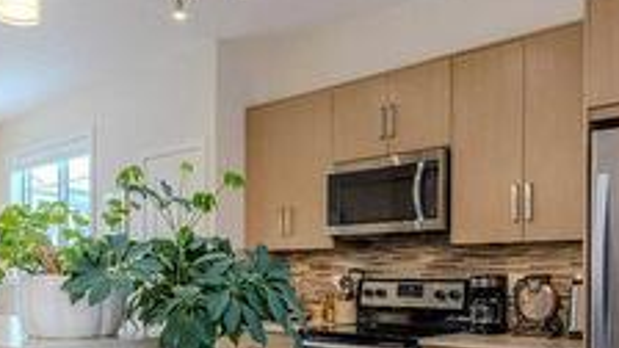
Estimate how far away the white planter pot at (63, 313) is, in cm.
147.1
